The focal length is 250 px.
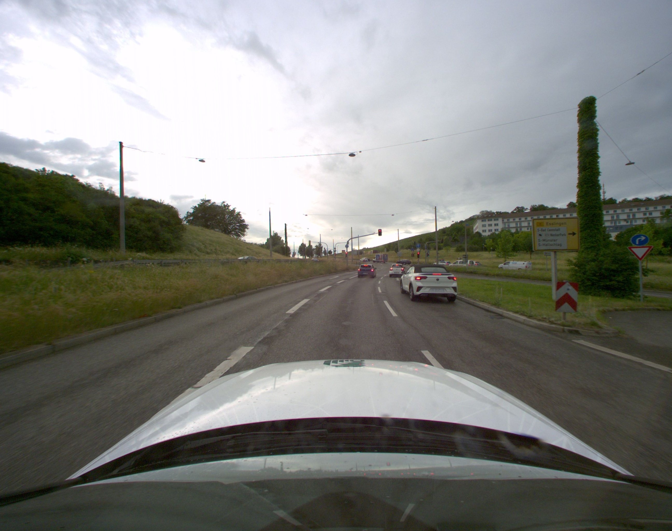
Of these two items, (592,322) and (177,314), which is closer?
(592,322)

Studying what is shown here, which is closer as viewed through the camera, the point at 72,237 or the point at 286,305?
the point at 286,305

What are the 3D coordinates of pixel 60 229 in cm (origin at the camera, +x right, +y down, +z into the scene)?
(-2198, -263, 1970)

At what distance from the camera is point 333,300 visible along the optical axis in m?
10.4

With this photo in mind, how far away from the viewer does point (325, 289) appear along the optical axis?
46.7ft

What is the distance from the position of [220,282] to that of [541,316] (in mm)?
11048

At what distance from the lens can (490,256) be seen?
2980 inches

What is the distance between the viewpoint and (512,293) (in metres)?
11.6

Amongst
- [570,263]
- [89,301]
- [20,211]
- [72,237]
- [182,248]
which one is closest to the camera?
[89,301]

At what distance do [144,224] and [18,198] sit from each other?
1012 centimetres

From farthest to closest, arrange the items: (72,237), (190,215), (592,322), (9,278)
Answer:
(190,215)
(72,237)
(9,278)
(592,322)

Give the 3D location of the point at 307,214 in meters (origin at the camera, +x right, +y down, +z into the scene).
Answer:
(-6.60, -9.72, 49.87)

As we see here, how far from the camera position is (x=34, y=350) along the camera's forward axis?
4.19 m

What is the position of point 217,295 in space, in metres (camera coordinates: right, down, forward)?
(-5.04, 1.28, 10.30)

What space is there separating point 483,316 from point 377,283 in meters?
11.5

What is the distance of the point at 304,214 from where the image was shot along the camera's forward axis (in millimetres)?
50015

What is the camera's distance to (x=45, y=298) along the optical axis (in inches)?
211

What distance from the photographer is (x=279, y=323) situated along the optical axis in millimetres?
6415

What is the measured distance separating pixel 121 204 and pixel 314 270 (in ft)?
62.3

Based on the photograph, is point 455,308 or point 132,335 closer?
point 132,335

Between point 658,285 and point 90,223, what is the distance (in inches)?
1913

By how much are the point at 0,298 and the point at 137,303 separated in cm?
216

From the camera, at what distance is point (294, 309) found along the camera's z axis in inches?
328
